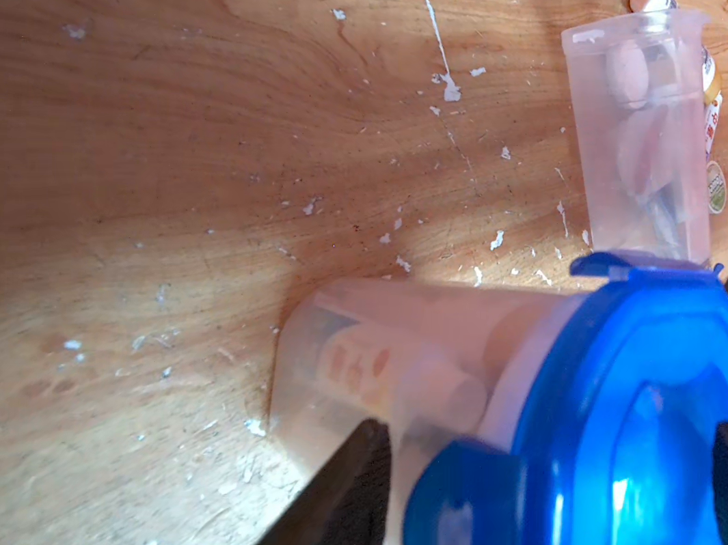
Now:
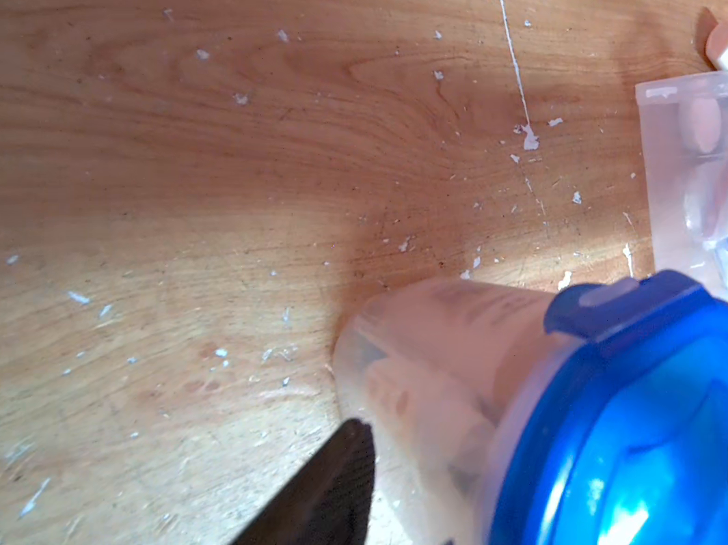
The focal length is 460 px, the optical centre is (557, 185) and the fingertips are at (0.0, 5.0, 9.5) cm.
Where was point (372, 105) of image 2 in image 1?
[258, 46]
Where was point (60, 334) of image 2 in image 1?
out of view
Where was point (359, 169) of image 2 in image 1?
[246, 121]
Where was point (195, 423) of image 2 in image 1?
[41, 433]
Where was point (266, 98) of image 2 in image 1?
[112, 32]
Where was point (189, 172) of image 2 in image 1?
[2, 122]
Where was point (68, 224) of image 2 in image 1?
out of view
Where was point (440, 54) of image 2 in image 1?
out of view
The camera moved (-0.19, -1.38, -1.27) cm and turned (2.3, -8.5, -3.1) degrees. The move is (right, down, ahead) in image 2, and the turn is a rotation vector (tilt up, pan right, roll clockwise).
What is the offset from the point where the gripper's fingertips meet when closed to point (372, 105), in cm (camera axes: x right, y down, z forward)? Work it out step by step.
In image 1: (258, 46)
Lens distortion: small
Without the rotation = (258, 46) rotated by (-2.3, 8.5, 3.1) degrees = (356, 63)
Shift in y = 63 − 105 = -42 px
Pixels from centre = 63 − 185 = -122 px
Depth = (focal length × move down − pixels from centre × move ahead) / shift = (460 × (-1.38) − (-122) × (-1.27)) / (-42) = (-634.8 − 154.94) / (-42) = -789.74 / (-42) = 18.8 cm
Right of the camera ≈ -7.6 cm
Down from the camera ≈ -3.1 cm
From the fingertips = (right, down, depth) − fingertips = (-7.6, -3.1, 18.8) − (0.0, 5.0, 9.5) = (-7.6, -8.1, 9.3) cm
Is that point where the fingertips would close? no
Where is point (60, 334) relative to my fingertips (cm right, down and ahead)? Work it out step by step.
In image 1: out of view, so can't triangulate
Depth by eye ≈ 13.7 cm
Right of the camera ≈ -14.9 cm
Down from the camera ≈ 4.2 cm
From the fingertips = (right, down, depth) − fingertips = (-14.9, 4.2, 13.7) − (0.0, 5.0, 9.5) = (-14.9, -0.8, 4.2) cm
Is that point where the fingertips would close? no
